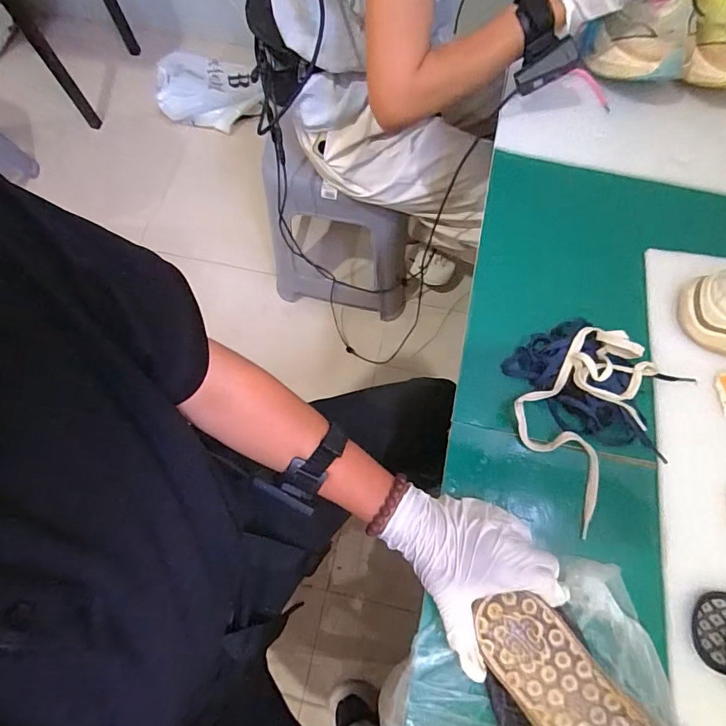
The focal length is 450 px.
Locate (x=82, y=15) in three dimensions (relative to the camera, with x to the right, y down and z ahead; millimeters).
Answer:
(-891, -1103, 1412)

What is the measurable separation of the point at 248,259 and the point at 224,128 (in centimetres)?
42.8

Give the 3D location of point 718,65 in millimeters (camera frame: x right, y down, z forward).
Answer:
(441, -368, 552)

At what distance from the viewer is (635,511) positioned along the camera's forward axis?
44.1 cm

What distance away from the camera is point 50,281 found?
35.7cm

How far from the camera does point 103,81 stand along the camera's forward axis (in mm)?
1388

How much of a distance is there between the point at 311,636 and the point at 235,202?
4.438ft

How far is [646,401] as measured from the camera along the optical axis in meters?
0.466

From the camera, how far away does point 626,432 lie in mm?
457

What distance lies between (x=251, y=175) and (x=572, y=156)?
1186 millimetres

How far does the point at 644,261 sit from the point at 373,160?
43.7 centimetres

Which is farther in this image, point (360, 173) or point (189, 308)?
point (360, 173)

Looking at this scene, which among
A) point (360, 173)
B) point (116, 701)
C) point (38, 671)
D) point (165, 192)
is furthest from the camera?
point (165, 192)

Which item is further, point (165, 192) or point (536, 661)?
point (165, 192)

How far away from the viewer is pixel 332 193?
0.879m

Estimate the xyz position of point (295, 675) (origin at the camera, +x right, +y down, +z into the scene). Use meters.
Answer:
(-0.155, 0.716, 1.020)

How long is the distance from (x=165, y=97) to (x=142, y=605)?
1580 mm

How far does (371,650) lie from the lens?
3.390 feet

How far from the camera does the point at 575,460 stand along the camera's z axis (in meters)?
0.456

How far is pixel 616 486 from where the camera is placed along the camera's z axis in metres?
0.447

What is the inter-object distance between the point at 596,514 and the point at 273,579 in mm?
368

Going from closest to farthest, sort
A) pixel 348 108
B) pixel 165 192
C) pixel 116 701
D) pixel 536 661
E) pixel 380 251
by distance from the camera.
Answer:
pixel 116 701, pixel 536 661, pixel 348 108, pixel 380 251, pixel 165 192

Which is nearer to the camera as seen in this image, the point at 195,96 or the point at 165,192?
the point at 195,96
